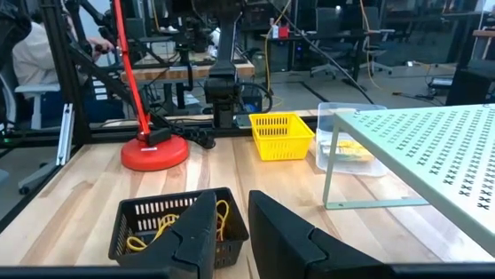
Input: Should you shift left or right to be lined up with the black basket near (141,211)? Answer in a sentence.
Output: The lateral correction needed for the black basket near (141,211) is to the left.
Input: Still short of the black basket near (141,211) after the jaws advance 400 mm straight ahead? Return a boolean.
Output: false
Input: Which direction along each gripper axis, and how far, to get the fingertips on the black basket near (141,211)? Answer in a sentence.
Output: The fingertips will meet the black basket near (141,211) after a gripper-frame move of 106 mm to the left, 157 mm down and 257 mm forward.
